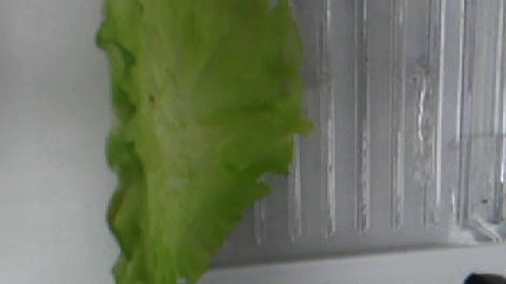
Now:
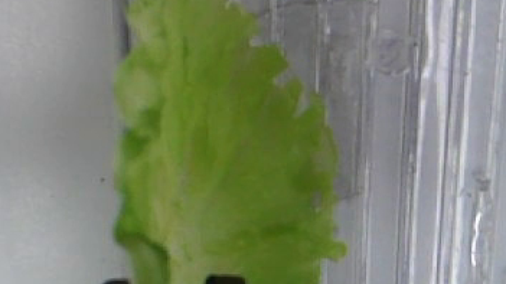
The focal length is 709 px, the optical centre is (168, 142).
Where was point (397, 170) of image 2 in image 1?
[353, 60]
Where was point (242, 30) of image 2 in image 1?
out of view
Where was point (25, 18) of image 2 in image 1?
out of view
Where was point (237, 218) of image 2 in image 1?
[221, 94]
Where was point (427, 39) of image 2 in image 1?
out of view
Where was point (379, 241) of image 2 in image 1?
[342, 120]
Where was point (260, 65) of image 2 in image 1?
out of view
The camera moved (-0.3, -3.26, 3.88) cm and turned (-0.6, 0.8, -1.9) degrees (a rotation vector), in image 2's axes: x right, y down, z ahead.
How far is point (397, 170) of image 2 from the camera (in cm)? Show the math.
In image 1: (353, 60)
Lens distortion: small
Without the rotation = (353, 60) rotated by (0.6, -0.8, 1.9) degrees = (345, 59)
Shift in y = 59 - 170 = -111 px
Pixels from centre = 59 - 142 = -83 px
Depth = (focal length × move down - pixels from centre × move ahead) / shift = (709 × (-3.26) - (-83) × 3.88) / (-111) = (-2311.34 - (-322.04)) / (-111) = -1989.3 / (-111) = 17.9 cm
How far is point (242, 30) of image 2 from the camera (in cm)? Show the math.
In image 1: out of view, so can't triangulate
Estimated depth ≈ 15.6 cm
